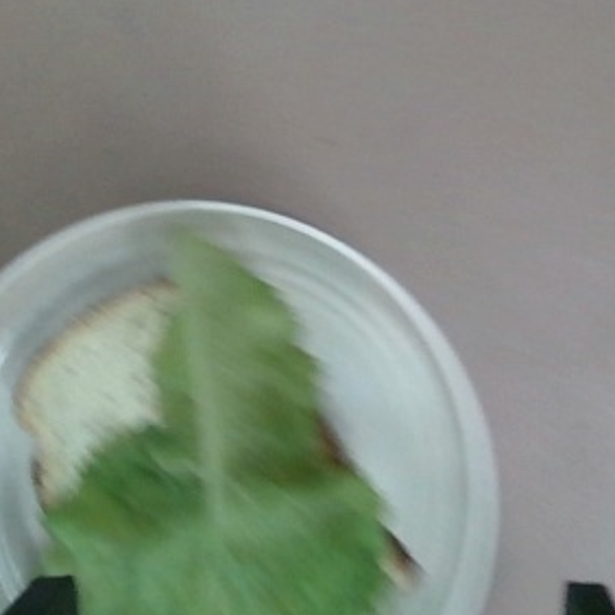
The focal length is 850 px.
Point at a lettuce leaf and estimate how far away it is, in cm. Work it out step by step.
Pixel: (221, 546)
Endpoints: (92, 457), (380, 597)
Span in the image = √((380 − 92)² + (597 − 457)²) = 320 px
Physical span ≈ 11.0 cm
Distance = focal length × physical span ÷ span in the image = 850 × 11.0 ÷ 320 = 29.2 cm
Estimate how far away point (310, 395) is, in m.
0.290
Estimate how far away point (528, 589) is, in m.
0.304
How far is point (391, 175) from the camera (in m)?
0.311
